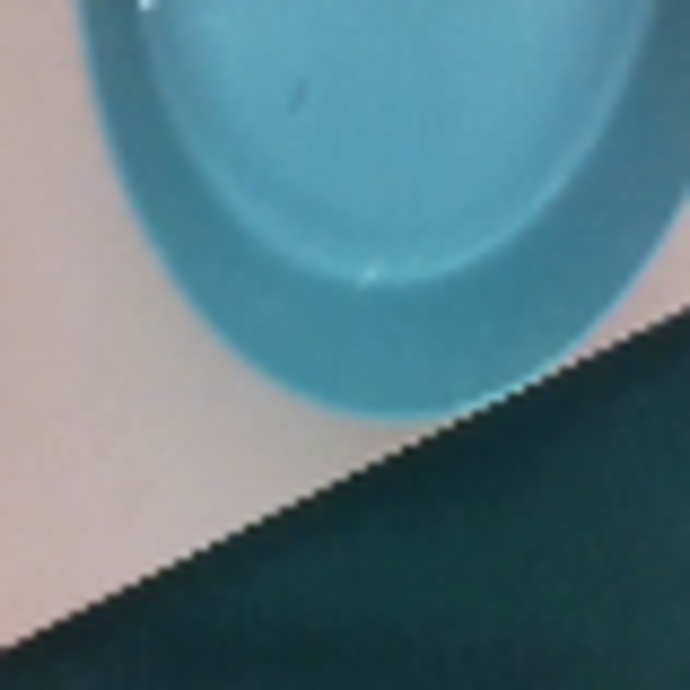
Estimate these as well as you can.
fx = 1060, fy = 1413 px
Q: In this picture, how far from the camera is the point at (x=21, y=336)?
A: I'd estimate 27.3cm.
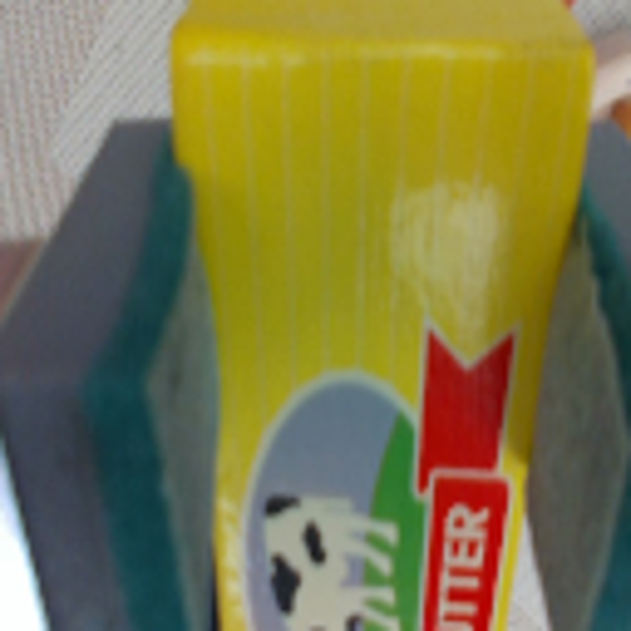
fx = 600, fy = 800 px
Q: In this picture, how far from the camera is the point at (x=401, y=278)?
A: I'd estimate 6.9cm.
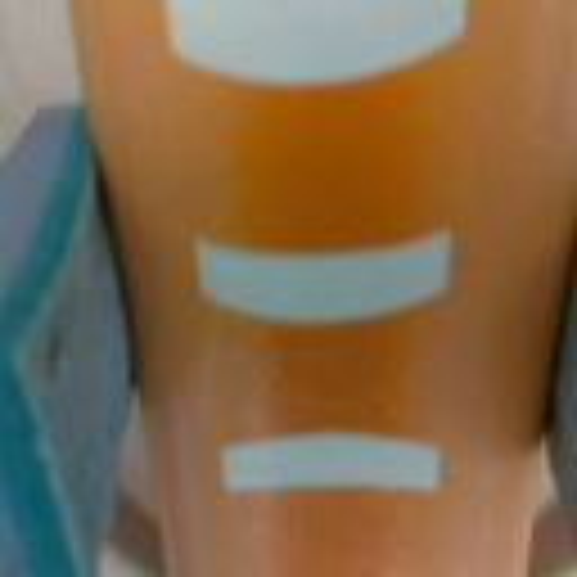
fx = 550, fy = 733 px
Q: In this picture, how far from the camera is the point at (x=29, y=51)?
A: I'd estimate 7.8cm.
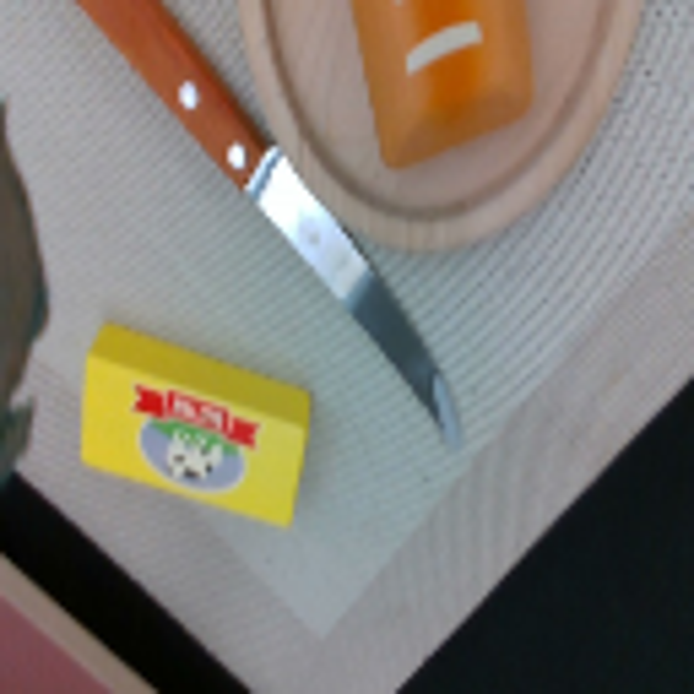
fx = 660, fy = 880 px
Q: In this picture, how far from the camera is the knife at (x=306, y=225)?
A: I'd estimate 25.1cm.
